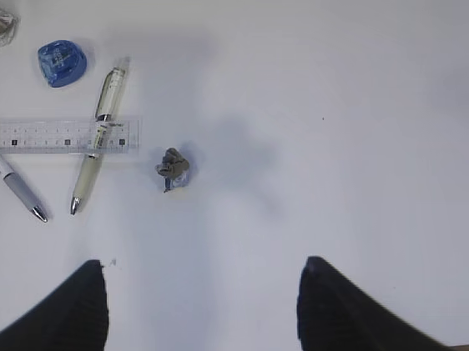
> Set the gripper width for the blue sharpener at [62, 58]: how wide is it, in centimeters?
4.0 cm.
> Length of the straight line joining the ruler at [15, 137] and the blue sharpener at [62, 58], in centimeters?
8.5 cm.
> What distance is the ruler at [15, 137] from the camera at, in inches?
15.0 in.
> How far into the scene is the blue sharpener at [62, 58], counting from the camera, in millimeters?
370 mm.
